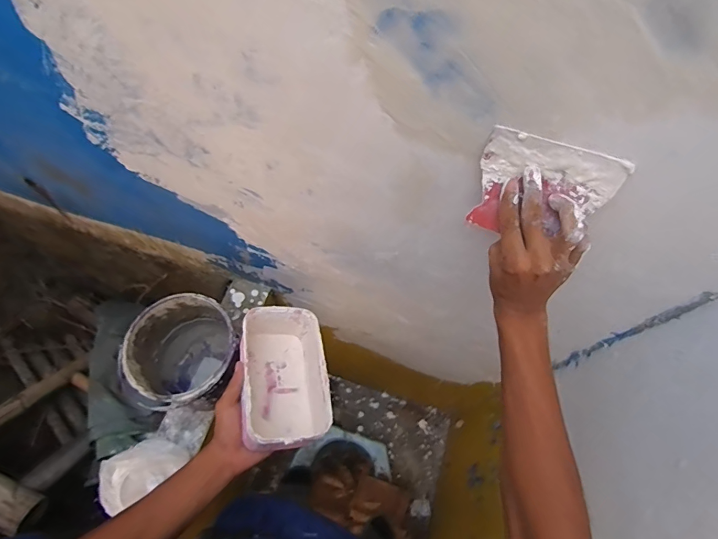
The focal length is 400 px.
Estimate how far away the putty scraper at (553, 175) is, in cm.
39.6
